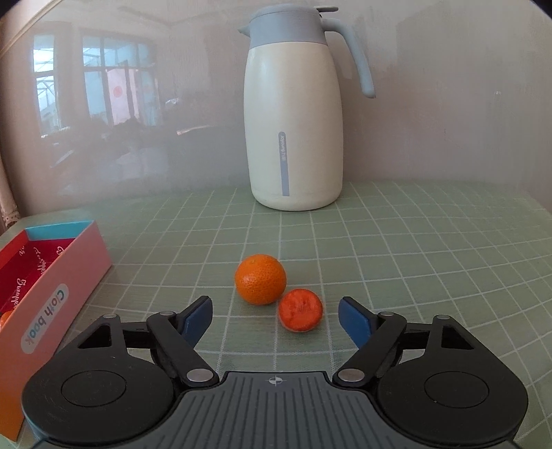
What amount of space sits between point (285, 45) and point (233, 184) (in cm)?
26.0

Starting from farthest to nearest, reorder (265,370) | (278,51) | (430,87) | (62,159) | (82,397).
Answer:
(62,159) > (430,87) > (278,51) > (265,370) > (82,397)

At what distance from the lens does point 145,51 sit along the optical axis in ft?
1.052

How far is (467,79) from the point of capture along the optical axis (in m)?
0.302

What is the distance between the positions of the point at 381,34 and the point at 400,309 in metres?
0.406

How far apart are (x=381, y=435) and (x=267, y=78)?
30.9 centimetres

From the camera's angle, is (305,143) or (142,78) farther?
(142,78)

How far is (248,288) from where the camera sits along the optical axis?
0.182 m

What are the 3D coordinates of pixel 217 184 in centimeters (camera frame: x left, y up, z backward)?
(10.3, 9.7, -44.4)

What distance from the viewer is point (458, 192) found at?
1.135 ft

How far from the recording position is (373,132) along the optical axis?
1.242 ft

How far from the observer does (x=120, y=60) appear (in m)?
0.325

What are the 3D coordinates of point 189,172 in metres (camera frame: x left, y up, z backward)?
(0.156, 0.119, -0.436)

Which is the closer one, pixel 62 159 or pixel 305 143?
pixel 305 143

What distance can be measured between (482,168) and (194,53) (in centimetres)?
57.8

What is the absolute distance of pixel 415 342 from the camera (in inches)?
3.23

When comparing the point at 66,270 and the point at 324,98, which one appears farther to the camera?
the point at 324,98

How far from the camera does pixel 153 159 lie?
425 millimetres

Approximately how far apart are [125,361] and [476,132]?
22.47 inches

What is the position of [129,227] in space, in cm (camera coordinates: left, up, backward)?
(21.1, 1.7, -33.0)

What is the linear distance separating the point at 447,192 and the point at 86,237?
0.494 metres

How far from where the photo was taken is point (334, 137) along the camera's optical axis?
0.292 meters

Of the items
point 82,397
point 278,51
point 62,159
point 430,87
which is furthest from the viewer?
point 62,159
